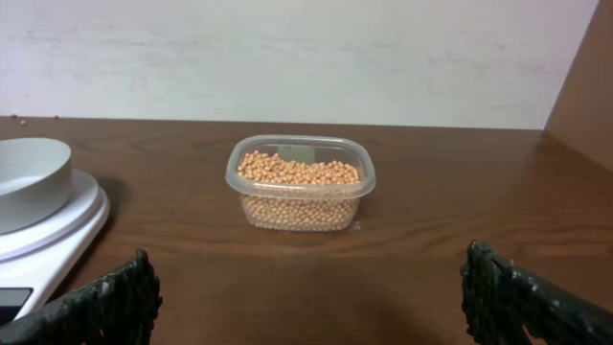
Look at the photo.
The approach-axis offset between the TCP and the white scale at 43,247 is 15 centimeters.
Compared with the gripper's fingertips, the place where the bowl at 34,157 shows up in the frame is higher.
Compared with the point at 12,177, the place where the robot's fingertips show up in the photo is lower.
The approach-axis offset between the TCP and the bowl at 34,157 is 24 centimeters.
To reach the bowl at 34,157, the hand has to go left.
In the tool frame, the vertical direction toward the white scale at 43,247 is down.
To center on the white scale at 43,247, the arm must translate left.
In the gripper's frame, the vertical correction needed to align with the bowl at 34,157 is 5 centimeters down.
